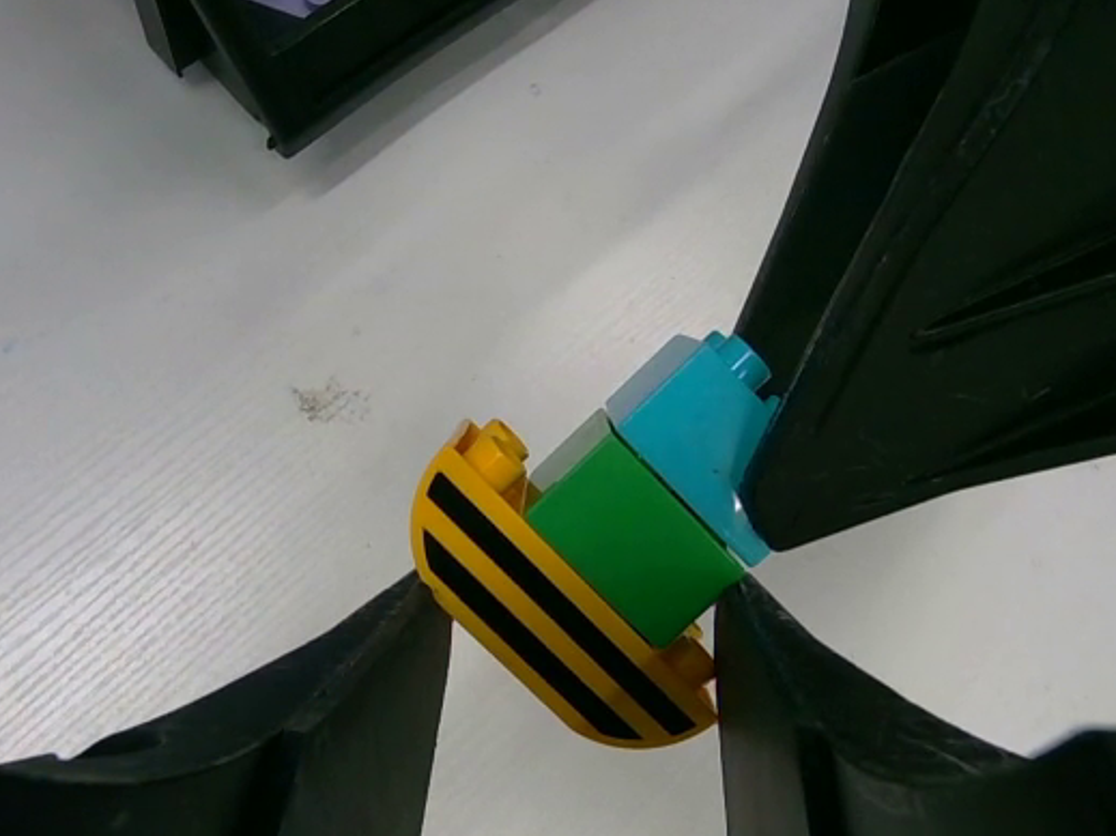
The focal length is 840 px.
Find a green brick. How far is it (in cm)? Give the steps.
Position in the image: (607, 514)
Edge pixels: (554, 454), (700, 612)
Size in pixels = √((700 - 554)² + (612 - 454)²) = 215 px
Physical size ≈ 3.4 cm
Distance = focal length × physical size / size in pixels = 840 × 3.4 / 215 = 13.3 cm
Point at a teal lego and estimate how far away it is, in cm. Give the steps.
Position in the image: (693, 418)
Edge pixels: (674, 490), (770, 398)
Size in pixels = √((770 - 674)² + (490 - 398)²) = 133 px
Physical size ≈ 2.0 cm
Distance = focal length × physical size / size in pixels = 840 × 2.0 / 133 = 12.6 cm
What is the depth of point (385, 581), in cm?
26.3
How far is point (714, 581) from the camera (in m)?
0.13
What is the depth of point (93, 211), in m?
0.26
